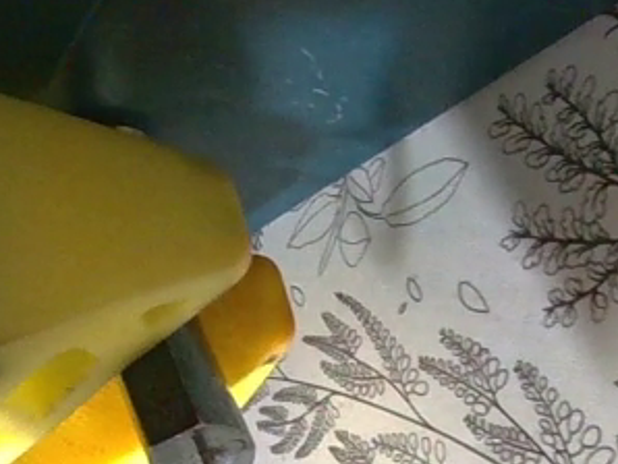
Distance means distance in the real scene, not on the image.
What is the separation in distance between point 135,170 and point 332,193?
0.064 metres

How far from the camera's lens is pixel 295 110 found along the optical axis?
0.120m

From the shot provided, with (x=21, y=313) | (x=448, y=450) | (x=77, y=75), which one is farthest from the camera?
(x=448, y=450)

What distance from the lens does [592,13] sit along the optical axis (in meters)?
0.107

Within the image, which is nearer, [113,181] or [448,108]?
[113,181]

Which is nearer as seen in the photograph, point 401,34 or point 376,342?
point 401,34

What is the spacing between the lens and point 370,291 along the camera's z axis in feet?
0.468

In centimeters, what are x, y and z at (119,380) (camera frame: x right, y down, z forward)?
(-2.4, 1.9, 9.9)

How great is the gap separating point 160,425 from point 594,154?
65mm

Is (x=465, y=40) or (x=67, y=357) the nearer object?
(x=67, y=357)

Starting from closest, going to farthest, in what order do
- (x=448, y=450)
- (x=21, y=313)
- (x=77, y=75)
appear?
(x=21, y=313)
(x=77, y=75)
(x=448, y=450)

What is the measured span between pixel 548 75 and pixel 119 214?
6.1 centimetres

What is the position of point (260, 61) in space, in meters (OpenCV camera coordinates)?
(-0.006, -0.022, 0.106)

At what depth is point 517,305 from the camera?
115 millimetres

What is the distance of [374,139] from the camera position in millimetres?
135

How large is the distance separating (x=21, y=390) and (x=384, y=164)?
0.078m

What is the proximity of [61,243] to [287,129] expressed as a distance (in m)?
0.049

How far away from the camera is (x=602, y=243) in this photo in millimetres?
104

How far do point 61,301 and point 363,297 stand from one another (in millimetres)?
71

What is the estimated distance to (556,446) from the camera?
0.349 ft

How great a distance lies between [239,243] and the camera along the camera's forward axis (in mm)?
100

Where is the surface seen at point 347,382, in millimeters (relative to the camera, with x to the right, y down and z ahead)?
(7, 27, 146)

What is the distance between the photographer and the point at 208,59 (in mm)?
103
